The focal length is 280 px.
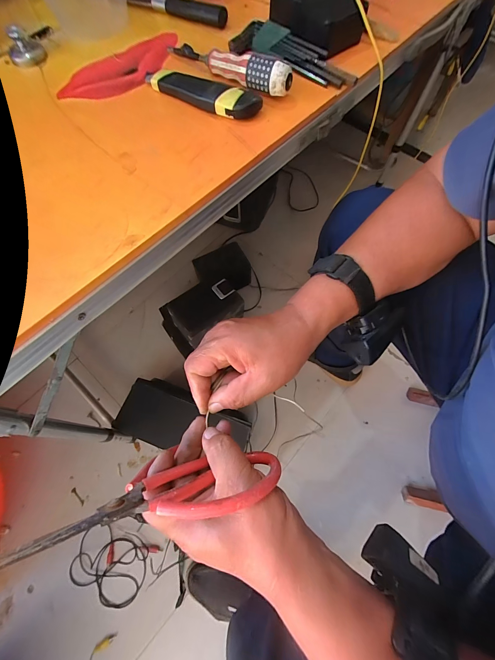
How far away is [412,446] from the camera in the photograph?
677 millimetres

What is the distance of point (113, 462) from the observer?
669 millimetres

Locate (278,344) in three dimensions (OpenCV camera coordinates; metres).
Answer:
(0.027, 0.012, 0.238)

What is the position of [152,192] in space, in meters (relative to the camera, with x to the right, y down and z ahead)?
(-0.098, -0.142, 0.288)

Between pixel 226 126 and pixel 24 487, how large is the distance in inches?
32.64

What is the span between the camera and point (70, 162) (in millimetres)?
301

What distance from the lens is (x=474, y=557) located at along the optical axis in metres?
0.320

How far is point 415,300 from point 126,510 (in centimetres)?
35.2

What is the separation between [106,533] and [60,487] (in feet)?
0.504

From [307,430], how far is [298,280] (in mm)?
521

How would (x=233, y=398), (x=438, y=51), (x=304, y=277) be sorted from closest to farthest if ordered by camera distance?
(x=233, y=398), (x=438, y=51), (x=304, y=277)

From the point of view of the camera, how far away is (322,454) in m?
0.686

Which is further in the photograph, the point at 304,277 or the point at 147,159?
the point at 304,277

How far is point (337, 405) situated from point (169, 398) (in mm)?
422

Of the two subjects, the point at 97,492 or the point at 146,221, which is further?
the point at 97,492

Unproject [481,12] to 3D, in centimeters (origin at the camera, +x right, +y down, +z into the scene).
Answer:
(60.8, -82.4, 72.4)

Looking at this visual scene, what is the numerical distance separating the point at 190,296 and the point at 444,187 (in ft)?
1.666

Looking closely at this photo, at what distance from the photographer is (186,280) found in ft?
2.709

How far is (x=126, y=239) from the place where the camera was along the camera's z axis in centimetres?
26.2

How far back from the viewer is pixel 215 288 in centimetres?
60.4

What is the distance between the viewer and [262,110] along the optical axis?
33.2 centimetres

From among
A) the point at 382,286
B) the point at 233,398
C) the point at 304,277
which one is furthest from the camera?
the point at 304,277

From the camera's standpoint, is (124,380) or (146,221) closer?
(146,221)
